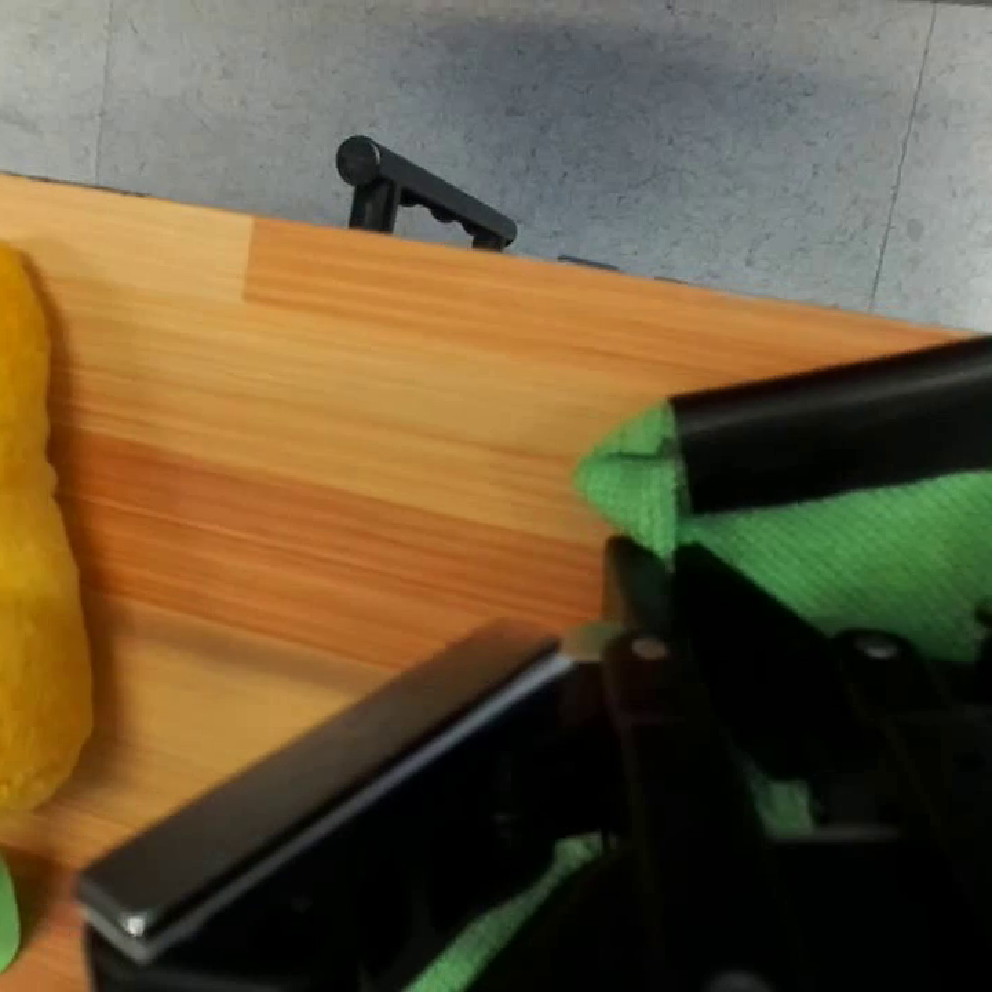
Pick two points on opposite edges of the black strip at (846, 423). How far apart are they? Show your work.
True size ≈ 2.1 cm
Opposite edges: (837, 365), (858, 490)
Size in the image = √((858 - 837)² + (490 - 365)²) = 127 px
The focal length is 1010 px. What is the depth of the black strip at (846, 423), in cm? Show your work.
Distance = focal length · true size / size in the image = 1010 · 2.1 / 127 = 16.7 cm
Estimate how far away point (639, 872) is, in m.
0.08
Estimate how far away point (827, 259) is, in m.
0.71
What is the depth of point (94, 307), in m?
0.19
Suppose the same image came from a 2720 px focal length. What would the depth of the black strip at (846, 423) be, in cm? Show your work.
Distance = focal length · true size / size in the image = 2720 · 2.1 / 127 = 45.0 cm
